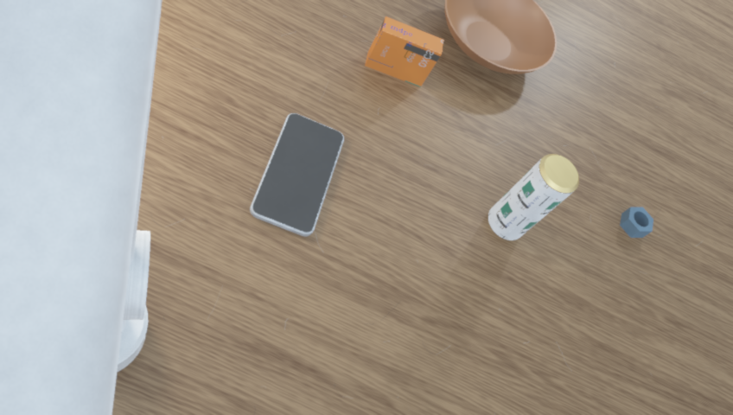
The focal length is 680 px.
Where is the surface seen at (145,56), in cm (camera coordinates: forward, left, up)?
(21.0, 6.8, 4.7)

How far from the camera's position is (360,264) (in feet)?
2.620

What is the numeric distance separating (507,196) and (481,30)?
34.2 centimetres

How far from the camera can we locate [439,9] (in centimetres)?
106.4

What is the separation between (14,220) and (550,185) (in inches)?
26.45

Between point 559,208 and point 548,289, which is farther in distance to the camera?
point 559,208

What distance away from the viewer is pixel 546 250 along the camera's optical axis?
90.2 cm

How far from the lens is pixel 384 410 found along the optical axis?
723 millimetres

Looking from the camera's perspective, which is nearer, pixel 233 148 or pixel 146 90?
pixel 146 90

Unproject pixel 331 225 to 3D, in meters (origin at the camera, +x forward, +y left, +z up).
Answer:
(0.811, 0.042, -0.021)

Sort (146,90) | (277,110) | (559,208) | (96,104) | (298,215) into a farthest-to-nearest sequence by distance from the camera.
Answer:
(559,208) → (277,110) → (298,215) → (146,90) → (96,104)

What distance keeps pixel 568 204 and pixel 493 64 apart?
226 mm

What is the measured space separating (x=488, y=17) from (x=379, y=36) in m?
0.266

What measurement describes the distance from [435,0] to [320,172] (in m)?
0.405

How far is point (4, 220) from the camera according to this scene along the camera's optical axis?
0.178 meters

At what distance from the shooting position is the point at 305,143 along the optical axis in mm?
845

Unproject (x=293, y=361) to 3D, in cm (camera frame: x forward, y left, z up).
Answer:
(71.5, 7.7, -16.2)

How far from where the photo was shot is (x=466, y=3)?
106.8 cm

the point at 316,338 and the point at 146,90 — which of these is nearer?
the point at 146,90

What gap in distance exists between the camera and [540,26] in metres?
1.075

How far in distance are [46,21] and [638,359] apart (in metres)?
0.842

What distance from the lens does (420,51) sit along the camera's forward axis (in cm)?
91.2

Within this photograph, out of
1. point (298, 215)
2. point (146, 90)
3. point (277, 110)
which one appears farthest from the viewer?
point (277, 110)
